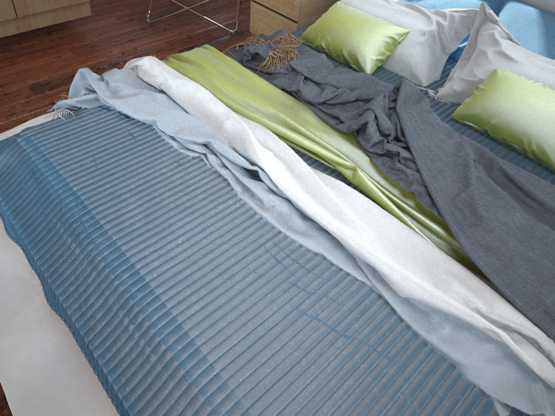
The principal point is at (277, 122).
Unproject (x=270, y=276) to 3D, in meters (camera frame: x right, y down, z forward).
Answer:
(-0.02, 0.43, 1.33)

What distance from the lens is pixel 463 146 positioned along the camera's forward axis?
161cm

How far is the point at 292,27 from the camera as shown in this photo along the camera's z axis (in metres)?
2.85

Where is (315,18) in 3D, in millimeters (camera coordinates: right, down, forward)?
(235, -640, 2905)

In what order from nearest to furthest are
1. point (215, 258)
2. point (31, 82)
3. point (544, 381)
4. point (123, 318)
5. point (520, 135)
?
point (544, 381)
point (123, 318)
point (215, 258)
point (520, 135)
point (31, 82)

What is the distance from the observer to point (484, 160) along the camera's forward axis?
1.60 meters

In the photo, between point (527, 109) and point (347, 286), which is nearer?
point (347, 286)

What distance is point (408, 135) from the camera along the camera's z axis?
64.0 inches

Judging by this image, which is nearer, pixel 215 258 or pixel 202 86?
pixel 215 258

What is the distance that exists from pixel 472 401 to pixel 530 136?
1024mm

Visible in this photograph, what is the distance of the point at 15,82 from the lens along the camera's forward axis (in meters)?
2.58

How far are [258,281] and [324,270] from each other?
19 centimetres

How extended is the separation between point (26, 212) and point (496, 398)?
144 centimetres

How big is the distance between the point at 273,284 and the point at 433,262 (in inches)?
17.9

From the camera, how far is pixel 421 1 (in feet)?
8.21

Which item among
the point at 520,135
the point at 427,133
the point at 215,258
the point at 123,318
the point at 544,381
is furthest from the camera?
the point at 520,135

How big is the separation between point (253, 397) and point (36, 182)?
1.02 metres

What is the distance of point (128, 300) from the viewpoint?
1263 mm

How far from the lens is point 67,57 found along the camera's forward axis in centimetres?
283

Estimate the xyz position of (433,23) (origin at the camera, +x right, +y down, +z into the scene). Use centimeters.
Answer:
(74, -47, 225)

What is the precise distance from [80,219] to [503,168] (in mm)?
1354

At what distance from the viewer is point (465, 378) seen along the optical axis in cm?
113

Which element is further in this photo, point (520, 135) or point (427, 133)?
point (520, 135)
